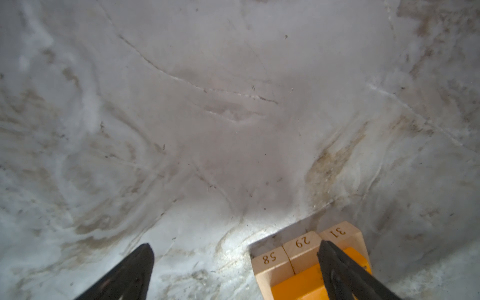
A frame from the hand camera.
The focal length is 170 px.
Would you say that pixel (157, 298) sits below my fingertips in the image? Yes.
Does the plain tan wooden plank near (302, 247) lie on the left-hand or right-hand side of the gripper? Right for the plain tan wooden plank near (302, 247).
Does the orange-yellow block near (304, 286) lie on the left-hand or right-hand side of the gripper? Right for the orange-yellow block near (304, 286).
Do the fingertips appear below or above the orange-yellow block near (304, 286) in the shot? The fingertips appear above the orange-yellow block near (304, 286) in the shot.
